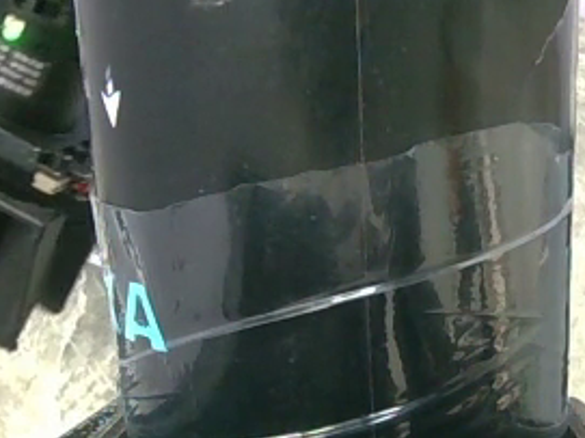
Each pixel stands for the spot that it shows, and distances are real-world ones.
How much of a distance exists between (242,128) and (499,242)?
3.2cm

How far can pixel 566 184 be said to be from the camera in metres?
0.10

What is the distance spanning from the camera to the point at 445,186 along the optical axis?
9.1cm

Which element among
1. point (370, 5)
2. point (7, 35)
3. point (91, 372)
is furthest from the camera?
point (91, 372)

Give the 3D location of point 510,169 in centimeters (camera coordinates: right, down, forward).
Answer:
(2.5, -0.6, 9.5)

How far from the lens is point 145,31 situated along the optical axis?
93 millimetres

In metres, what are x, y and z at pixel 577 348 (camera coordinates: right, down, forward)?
(0.170, 0.077, 0.484)

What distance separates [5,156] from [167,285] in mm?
296

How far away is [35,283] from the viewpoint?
394mm

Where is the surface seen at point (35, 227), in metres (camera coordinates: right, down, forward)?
(-0.107, 0.005, 0.375)

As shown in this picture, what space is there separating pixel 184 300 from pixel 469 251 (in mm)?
32

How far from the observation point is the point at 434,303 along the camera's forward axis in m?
0.09

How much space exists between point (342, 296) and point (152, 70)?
0.102ft

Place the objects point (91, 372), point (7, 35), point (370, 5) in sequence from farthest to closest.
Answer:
point (91, 372), point (7, 35), point (370, 5)

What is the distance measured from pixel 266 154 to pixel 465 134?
0.02 meters

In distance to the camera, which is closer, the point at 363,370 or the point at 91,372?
the point at 363,370

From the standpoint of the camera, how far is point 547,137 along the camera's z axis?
0.10m

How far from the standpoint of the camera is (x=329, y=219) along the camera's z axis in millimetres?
90

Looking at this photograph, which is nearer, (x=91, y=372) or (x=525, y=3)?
(x=525, y=3)

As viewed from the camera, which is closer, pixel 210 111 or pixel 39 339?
pixel 210 111

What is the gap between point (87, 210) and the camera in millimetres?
424

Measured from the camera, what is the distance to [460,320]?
95 mm
